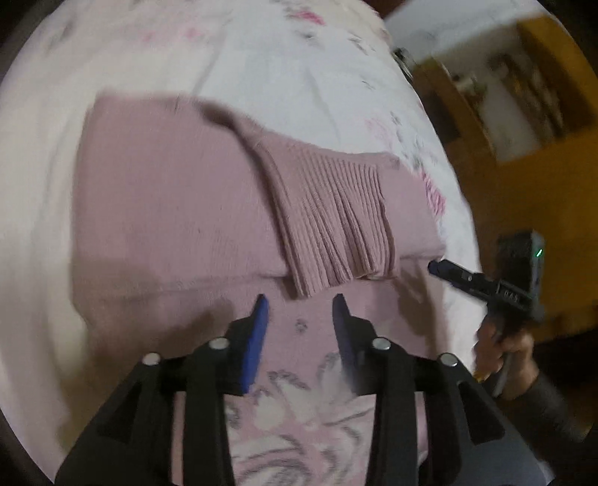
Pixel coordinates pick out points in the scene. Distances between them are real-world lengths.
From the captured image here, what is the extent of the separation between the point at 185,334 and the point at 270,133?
0.189m

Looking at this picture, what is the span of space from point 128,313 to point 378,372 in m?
0.130

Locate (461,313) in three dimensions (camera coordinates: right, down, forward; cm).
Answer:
(36.0, 15.0, 40.4)

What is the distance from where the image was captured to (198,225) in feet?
0.472

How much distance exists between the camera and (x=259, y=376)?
143 millimetres

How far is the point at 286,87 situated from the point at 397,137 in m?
0.260

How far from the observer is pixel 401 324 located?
24.6cm

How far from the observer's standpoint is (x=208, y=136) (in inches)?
6.53

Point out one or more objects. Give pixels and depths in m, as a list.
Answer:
- folded sweater [179,202]: 0.139 m

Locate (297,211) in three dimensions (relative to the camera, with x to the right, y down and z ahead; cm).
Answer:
(-0.2, -2.9, 19.0)

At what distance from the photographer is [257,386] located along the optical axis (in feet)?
0.458

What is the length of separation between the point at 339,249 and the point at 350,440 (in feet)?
0.645

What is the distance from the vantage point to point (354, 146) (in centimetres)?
29.1

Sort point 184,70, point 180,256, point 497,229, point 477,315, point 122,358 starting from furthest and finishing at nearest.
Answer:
point 497,229 > point 477,315 > point 184,70 > point 180,256 > point 122,358

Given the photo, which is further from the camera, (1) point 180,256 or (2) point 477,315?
(2) point 477,315

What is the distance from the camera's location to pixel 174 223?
5.25 inches

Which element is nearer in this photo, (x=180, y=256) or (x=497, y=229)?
(x=180, y=256)

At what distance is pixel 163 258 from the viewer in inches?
4.87
